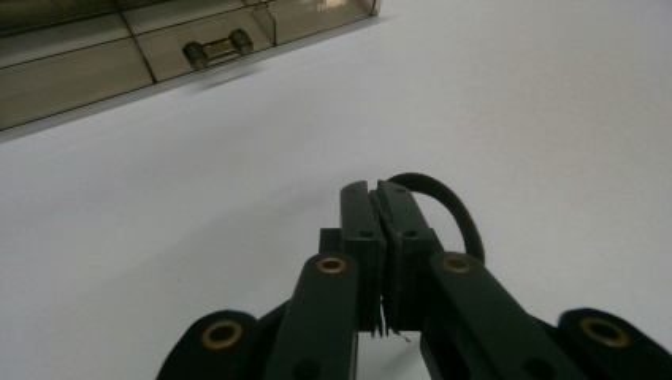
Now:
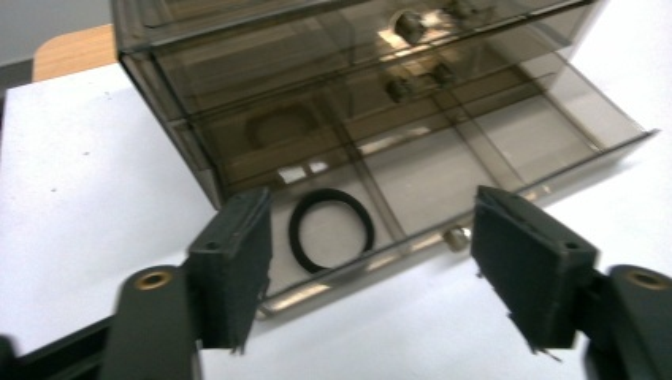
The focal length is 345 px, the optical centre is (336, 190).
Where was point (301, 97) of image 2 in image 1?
out of view
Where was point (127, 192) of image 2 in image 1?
out of view
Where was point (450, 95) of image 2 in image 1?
out of view
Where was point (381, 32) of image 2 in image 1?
out of view
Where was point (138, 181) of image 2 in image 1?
out of view
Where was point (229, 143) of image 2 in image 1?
out of view
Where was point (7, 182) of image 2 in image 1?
out of view
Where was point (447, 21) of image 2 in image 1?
out of view
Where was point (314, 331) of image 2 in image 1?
[50, 145]
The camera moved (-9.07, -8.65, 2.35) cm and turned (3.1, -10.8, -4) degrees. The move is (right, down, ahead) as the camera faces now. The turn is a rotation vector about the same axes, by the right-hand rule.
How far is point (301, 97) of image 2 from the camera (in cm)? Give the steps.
Match in image 1: out of view, so can't triangulate
Depth: about 15.2 cm
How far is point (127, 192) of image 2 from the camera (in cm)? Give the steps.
Match in image 1: out of view, so can't triangulate
Depth: about 20.2 cm
